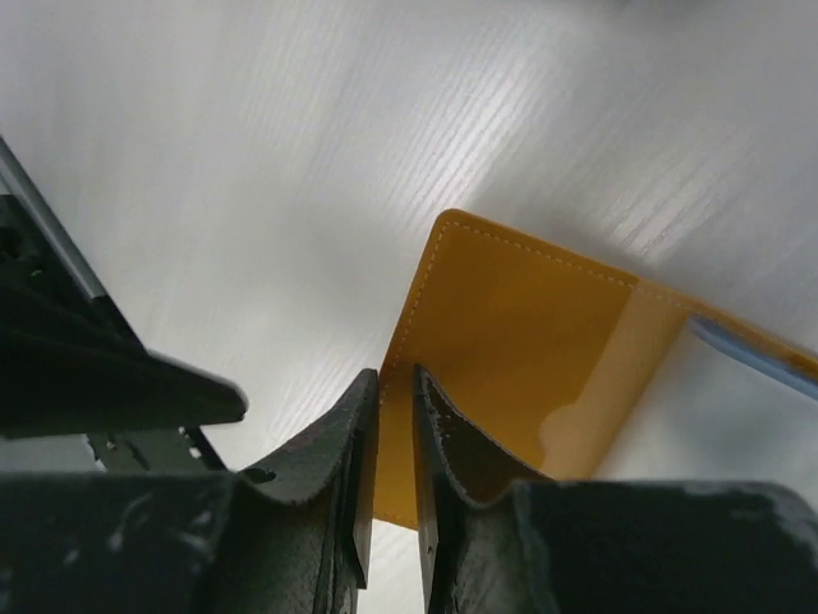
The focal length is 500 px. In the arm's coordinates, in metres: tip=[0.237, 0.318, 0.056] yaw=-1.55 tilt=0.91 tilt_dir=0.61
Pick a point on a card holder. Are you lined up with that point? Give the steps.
Card holder: pixel (511, 333)
Where the gripper would land, going straight down: (400, 377)
Gap right in the picture ≈ 0.029 m
Gap up in the picture ≈ 0.015 m
Picture right, in the arm's axes = (cos(yaw), sin(yaw)) = (cos(-1.55), sin(-1.55)) = (0.021, -1.000)
Picture up, in the arm's axes = (-sin(yaw), cos(yaw)) = (1.000, 0.021)
Move = gap right · picture right + gap up · picture up = 0.029 · (0.021, -1.000) + 0.015 · (1.000, 0.021) = (0.016, -0.029) m
New position = tip + move = (0.237, 0.318) + (0.016, -0.029) = (0.253, 0.289) m
Distance to move = √(0.016² + (-0.029)²) = 0.033 m
Lined up (within 0.02 m)? 0.033 ≥ 0.02, so no
